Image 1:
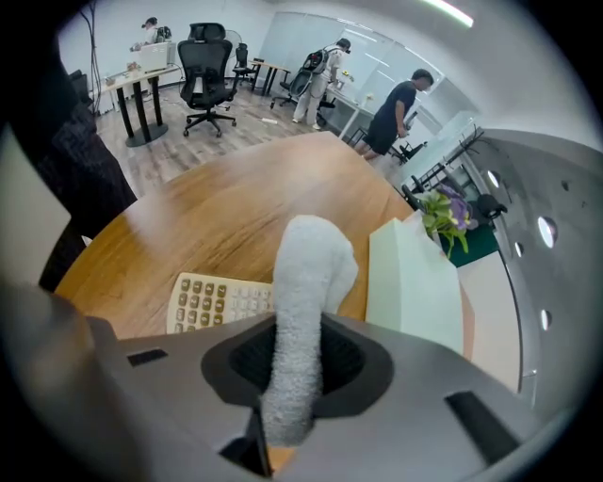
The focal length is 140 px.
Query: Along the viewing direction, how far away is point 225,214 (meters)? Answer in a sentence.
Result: By my estimate, point 225,214 is 0.157 meters from the camera.
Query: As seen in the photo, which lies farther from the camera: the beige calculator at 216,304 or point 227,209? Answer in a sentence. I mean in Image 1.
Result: From the camera's viewpoint, the farther of the beige calculator at 216,304 and point 227,209 is point 227,209.
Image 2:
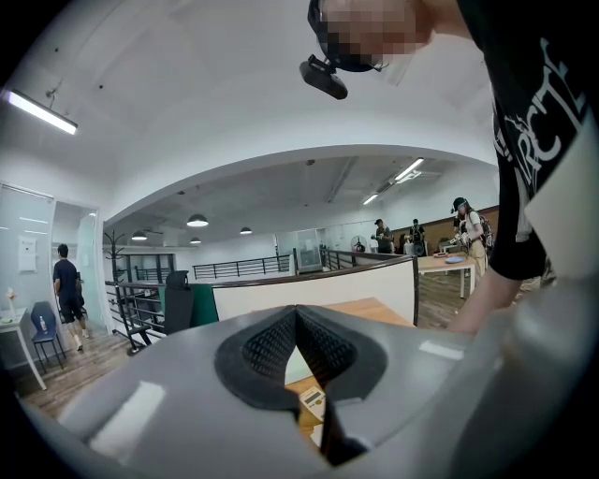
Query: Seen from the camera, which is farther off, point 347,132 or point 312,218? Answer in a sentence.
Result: Of point 347,132 and point 312,218, the one with the larger depth is point 312,218.
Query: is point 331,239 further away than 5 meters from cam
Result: yes
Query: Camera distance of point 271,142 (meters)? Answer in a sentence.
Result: Relative to the camera, point 271,142 sits at a depth of 1.191 meters.
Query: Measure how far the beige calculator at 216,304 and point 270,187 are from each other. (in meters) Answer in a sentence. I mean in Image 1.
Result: Point 270,187 lies at a distance from the beige calculator at 216,304 of about 0.165 meters.
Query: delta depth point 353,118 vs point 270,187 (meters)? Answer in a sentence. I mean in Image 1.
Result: With point 270,187 set to zero depth, point 353,118 sits at 1.568 meters.
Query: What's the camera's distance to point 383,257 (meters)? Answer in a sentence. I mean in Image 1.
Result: In camera coordinates, point 383,257 has a depth of 0.189 meters.
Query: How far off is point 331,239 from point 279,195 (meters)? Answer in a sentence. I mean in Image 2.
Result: As the crow flies, point 279,195 to point 331,239 is 3.425 meters.
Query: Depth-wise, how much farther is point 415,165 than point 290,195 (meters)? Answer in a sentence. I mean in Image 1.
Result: Point 415,165 is farther from the camera than point 290,195 by 2.484 meters.
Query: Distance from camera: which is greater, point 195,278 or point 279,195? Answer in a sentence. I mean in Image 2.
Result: Measured from the camera, the farther of point 195,278 and point 279,195 is point 195,278.
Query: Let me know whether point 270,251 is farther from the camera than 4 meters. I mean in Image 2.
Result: yes
